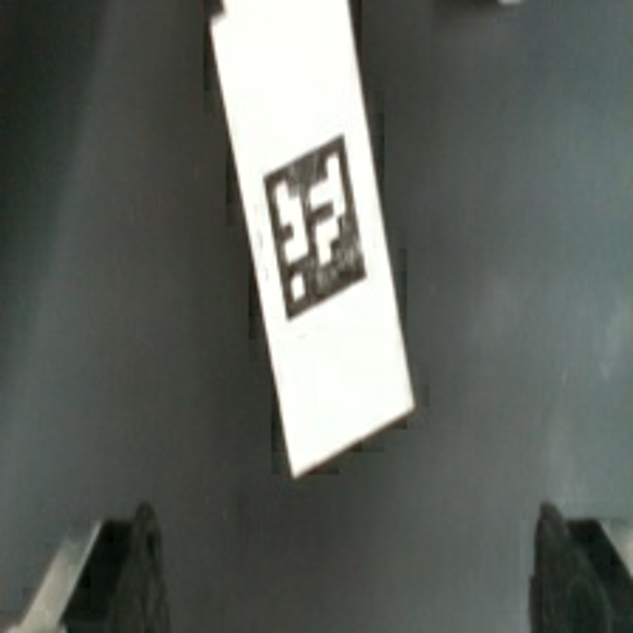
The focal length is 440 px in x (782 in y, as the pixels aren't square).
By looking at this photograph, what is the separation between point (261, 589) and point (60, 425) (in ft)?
0.212

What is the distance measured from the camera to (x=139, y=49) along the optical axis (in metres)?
0.126

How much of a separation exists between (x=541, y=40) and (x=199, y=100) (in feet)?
0.331

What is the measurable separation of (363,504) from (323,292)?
0.167ft

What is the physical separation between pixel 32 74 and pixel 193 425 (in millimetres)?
71

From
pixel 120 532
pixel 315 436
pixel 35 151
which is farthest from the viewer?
pixel 35 151

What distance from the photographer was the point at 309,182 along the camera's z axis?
10.2 centimetres

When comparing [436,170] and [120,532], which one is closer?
[120,532]

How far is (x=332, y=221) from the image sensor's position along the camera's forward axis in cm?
10.2

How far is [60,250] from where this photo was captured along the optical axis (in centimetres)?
12.8

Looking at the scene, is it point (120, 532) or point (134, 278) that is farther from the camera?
point (134, 278)

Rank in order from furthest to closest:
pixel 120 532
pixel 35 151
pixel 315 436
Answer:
pixel 35 151, pixel 315 436, pixel 120 532

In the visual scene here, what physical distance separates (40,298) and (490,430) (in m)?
0.135

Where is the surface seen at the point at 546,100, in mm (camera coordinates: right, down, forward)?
(68, -36, 134)

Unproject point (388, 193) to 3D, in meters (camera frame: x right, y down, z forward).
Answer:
(0.020, -0.020, 0.133)

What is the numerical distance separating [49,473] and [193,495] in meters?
0.042

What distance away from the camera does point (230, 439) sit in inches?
5.26

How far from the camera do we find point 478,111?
133mm

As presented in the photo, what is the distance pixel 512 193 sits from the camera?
0.443ft

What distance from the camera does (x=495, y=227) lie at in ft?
0.444

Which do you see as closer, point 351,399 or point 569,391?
point 351,399

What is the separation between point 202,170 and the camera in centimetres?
12.9

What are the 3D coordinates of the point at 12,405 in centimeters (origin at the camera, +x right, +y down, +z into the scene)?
(-8.9, 1.5, 12.9)
